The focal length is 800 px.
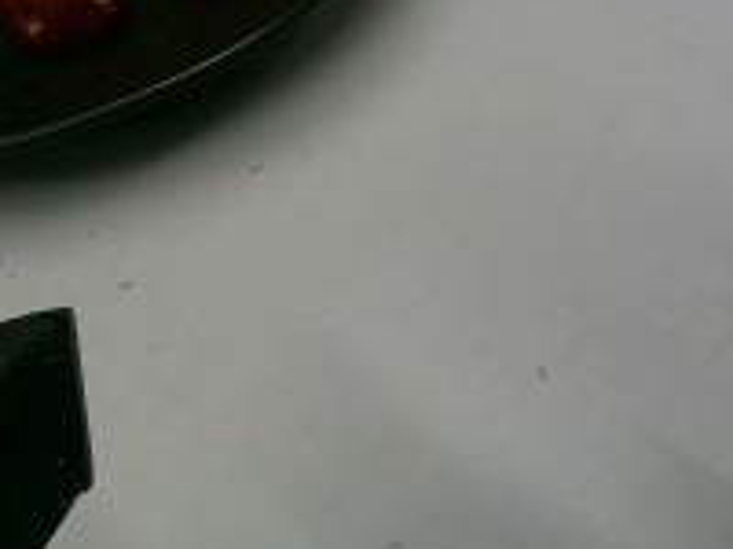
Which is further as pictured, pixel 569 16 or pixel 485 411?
pixel 569 16

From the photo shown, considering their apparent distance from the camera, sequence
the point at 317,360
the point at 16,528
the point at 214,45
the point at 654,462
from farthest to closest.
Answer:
the point at 214,45
the point at 317,360
the point at 654,462
the point at 16,528

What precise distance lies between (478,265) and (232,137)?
7.1cm

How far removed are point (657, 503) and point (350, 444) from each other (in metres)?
0.050

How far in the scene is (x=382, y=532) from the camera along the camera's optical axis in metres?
0.123

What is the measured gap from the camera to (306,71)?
0.655 feet

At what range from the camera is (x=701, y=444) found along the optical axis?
4.82 inches

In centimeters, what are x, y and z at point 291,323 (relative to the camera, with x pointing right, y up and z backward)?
(-1.4, -0.9, -15.2)

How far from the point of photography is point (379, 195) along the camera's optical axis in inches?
6.64

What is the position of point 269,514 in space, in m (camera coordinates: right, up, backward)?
(-0.016, -0.039, -0.129)

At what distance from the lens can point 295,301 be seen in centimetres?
15.5

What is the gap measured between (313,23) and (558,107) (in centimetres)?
7.4

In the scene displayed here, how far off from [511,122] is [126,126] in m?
0.094

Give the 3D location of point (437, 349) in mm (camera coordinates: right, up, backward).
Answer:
(13, -13, -142)

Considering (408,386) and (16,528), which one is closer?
(16,528)

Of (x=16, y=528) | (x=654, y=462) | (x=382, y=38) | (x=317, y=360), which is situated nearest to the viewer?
(x=16, y=528)

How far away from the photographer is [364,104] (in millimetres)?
188

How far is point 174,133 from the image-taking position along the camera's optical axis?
0.193 meters

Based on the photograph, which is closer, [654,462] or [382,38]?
[654,462]

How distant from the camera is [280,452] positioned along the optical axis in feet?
0.443

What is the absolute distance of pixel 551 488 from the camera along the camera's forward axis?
0.123 meters

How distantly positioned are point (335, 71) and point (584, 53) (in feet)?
0.198

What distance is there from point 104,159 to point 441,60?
8.4cm
